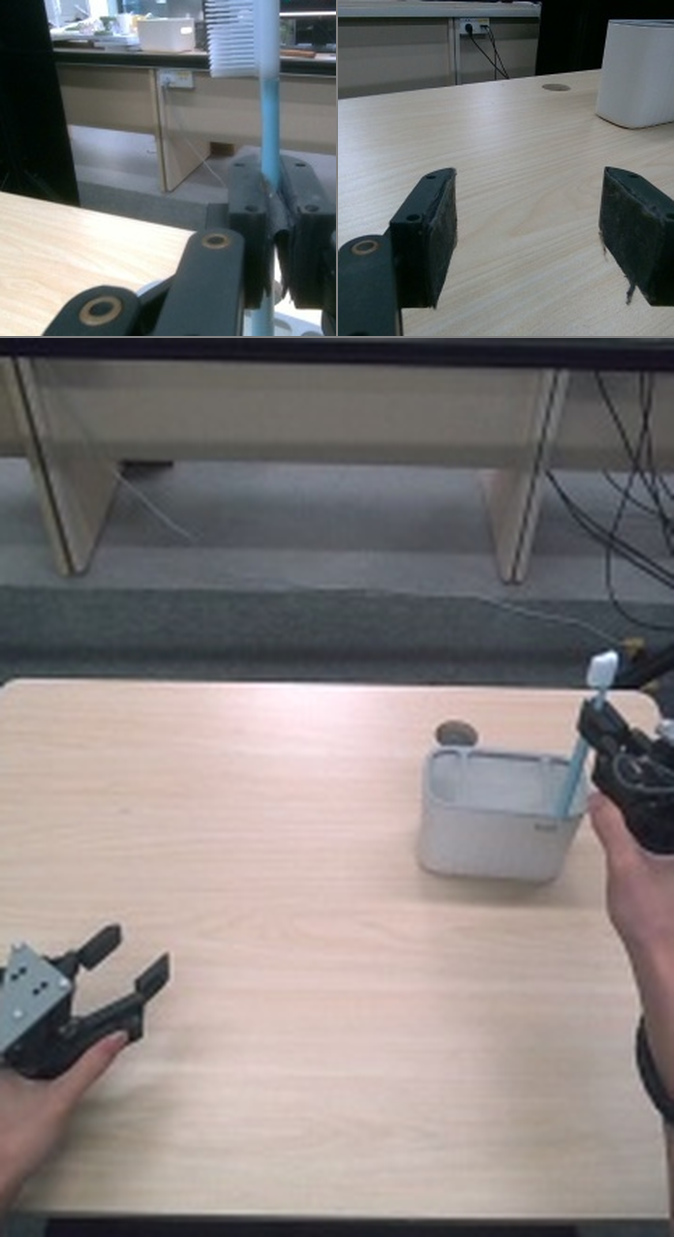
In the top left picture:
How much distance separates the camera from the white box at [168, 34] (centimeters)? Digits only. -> 157.3
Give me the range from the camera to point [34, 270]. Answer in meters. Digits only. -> 0.477
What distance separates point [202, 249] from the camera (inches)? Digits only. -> 2.7
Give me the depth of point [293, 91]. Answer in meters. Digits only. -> 1.390
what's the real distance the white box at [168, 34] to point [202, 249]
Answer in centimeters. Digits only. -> 162.4
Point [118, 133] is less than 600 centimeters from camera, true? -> yes
